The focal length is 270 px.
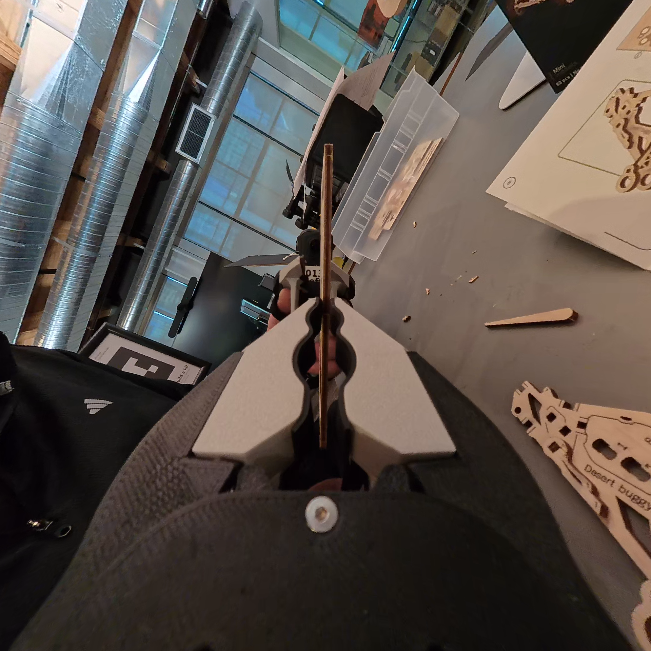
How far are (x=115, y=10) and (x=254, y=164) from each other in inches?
107.28

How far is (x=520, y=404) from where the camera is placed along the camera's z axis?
139 millimetres

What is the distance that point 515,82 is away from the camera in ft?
0.99

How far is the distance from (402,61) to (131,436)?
5724mm

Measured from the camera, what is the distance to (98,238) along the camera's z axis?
2.93 metres

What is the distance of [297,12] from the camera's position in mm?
4103

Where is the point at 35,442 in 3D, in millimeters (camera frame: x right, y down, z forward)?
(-241, 97, 226)

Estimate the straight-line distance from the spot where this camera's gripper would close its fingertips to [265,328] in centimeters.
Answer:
257.9

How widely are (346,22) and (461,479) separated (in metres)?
6.25

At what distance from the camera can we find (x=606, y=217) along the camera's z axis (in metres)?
0.13

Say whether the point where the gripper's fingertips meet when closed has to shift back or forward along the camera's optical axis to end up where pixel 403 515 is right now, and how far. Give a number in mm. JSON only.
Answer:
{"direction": "back", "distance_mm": 103}

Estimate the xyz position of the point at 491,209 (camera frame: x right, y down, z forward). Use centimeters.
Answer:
(14.9, -10.4, 24.5)

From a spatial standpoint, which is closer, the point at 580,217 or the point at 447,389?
the point at 447,389

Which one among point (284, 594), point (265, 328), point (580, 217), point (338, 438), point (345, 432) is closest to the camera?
point (284, 594)

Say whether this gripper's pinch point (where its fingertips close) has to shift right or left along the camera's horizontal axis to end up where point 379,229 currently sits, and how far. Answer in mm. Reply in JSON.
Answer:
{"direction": "right", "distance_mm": 99}

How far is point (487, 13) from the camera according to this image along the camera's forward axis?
114.57 inches

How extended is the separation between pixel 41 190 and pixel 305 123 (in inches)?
156.02

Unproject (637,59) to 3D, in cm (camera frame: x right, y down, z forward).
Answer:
(13.9, -11.8, 12.1)

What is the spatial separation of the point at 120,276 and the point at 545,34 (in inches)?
208.14

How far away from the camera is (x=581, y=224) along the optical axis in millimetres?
132

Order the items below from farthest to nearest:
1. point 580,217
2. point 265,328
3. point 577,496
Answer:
point 265,328 > point 580,217 > point 577,496

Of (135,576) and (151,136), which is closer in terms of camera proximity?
(135,576)

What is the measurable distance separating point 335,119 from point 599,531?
2.645ft

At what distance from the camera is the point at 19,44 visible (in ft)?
6.72

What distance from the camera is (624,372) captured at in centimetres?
10.9

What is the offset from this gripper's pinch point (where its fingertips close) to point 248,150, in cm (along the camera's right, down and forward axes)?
(-132.1, -300.2, 454.4)
